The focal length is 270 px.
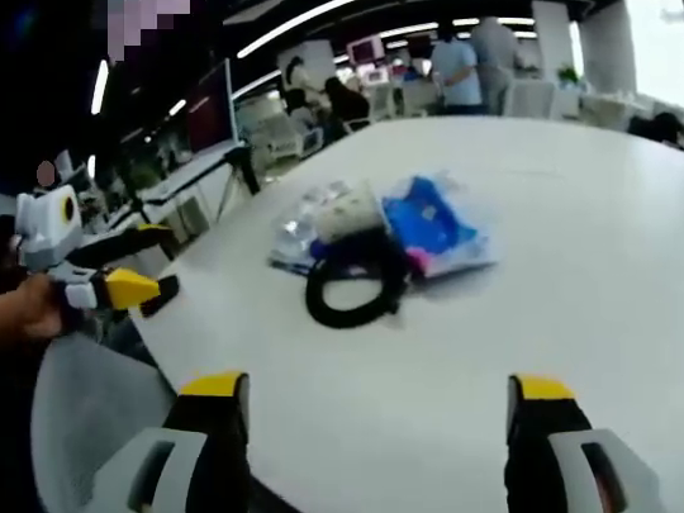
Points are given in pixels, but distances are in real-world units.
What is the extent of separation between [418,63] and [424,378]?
3.652 metres

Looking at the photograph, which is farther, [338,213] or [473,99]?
[473,99]

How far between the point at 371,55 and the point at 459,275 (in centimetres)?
364.6

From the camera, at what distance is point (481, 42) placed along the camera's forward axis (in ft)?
5.243

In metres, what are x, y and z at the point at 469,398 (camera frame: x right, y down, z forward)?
(0.091, 0.106, 0.162)

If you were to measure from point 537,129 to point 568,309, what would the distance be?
0.769 meters

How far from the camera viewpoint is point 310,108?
9.576 ft

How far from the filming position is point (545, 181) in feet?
1.190

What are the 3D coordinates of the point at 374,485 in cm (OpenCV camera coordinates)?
(1.6, 15.5, 13.1)

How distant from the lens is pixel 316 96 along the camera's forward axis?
113.63 inches

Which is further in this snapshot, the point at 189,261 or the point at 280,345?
the point at 189,261

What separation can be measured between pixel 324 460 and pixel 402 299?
0.170 metres

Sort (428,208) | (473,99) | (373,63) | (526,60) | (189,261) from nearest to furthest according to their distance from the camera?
(428,208) < (189,261) < (473,99) < (373,63) < (526,60)

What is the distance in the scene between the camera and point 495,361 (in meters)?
0.176

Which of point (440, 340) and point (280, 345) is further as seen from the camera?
point (280, 345)

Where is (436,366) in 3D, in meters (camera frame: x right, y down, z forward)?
(0.074, 0.089, 0.193)

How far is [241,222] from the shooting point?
576mm

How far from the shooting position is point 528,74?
3260mm

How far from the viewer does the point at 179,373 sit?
264mm

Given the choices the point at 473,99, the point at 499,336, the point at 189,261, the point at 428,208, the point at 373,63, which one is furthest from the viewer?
the point at 373,63

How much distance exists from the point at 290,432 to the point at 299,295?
165 mm

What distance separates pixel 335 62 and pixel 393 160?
556.3cm

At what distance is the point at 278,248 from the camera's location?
383mm
